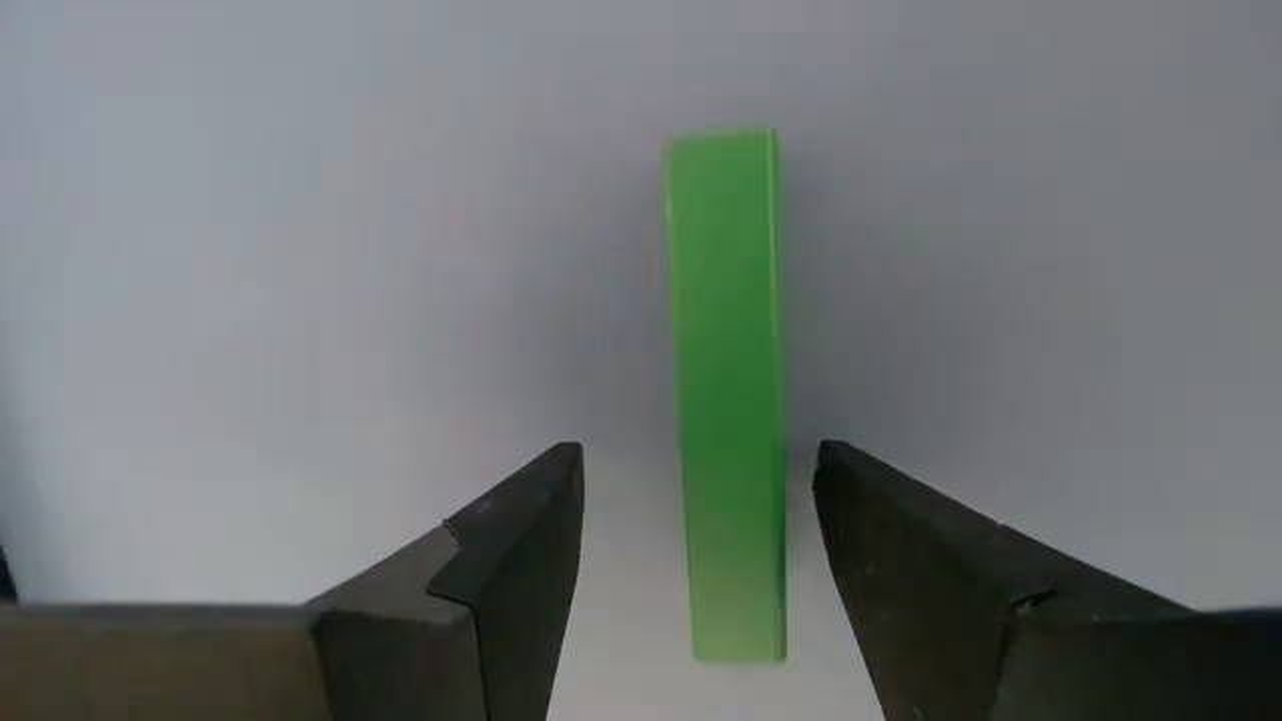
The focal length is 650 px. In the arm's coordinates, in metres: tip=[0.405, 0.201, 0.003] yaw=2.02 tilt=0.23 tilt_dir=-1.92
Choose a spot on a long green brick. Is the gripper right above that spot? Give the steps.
Long green brick: pixel (726, 381)
Going straight down, the gripper lands at: (706, 479)
Error right in the picture ≈ 0.004 m
Error up in the picture ≈ 0.020 m
Picture right, in the arm's axes = (cos(yaw), sin(yaw)) = (cos(2.02), sin(2.02)) = (-0.434, 0.901)
Picture up, in the arm's axes = (-sin(yaw), cos(yaw)) = (-0.901, -0.434)
Move = error right × picture right + error up × picture up = 0.004 × (-0.434, 0.901) + 0.020 × (-0.901, -0.434) = (-0.020, -0.005) m
Goal = tip + move = (0.405, 0.201) + (-0.020, -0.005) = (0.385, 0.196) m
Distance to move = √((-0.020)² + (-0.005)²) = 0.021 m
Lined up (within 0.02 m)? 0.021 ≥ 0.02, so no
